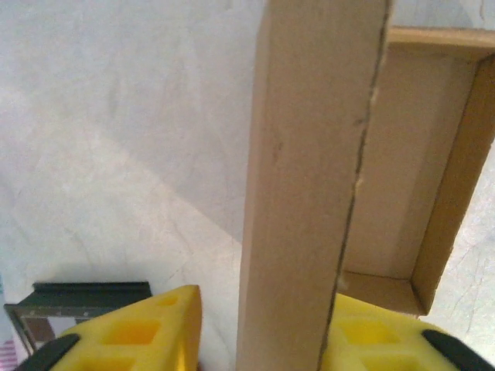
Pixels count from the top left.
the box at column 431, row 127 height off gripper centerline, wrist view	13 millimetres up.
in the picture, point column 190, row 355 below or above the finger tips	Below.
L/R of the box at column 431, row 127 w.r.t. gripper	Right.
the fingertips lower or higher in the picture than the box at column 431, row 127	Lower.
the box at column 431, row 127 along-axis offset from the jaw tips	154 millimetres.
